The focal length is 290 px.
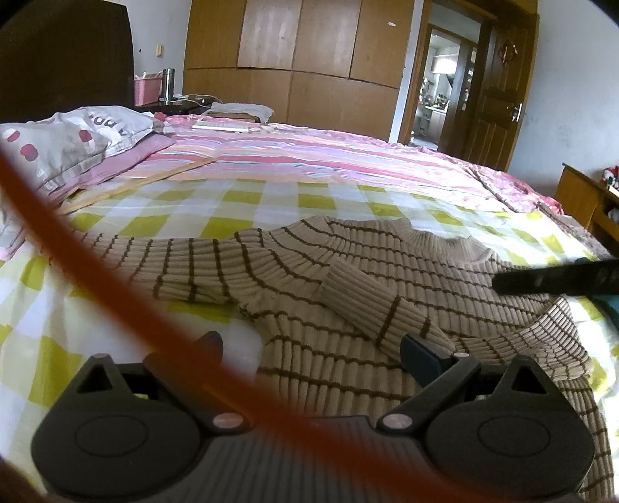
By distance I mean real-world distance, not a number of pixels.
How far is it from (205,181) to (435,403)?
19.84 inches

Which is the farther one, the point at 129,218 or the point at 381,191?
the point at 381,191

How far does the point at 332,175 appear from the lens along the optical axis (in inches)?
22.64

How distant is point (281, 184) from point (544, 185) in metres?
2.307

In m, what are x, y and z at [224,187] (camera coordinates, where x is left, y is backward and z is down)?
(0.145, -0.448, -0.133)

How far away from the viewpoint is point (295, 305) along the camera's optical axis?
0.756ft

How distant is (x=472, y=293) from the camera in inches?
11.15

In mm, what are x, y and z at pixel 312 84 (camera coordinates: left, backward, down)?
(-4, -1831, -1360)

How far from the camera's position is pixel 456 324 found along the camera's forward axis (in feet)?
0.789

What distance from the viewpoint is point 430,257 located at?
328 mm

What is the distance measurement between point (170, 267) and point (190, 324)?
0.201 feet

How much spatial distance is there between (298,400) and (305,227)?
0.710ft

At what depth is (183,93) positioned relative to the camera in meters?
1.792

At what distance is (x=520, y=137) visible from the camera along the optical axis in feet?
6.060

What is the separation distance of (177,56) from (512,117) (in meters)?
2.766

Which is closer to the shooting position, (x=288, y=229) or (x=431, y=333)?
(x=431, y=333)

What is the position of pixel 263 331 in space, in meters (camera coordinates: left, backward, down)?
(0.036, -0.209, 0.047)

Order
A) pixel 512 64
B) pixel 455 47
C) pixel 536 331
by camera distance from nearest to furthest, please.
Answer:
pixel 536 331
pixel 512 64
pixel 455 47

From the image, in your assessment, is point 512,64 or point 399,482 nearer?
point 399,482

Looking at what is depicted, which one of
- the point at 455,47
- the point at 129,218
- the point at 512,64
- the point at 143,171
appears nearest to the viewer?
the point at 129,218

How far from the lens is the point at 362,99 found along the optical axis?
6.290ft

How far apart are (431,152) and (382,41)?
4.266ft

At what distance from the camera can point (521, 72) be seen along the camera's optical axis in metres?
1.555
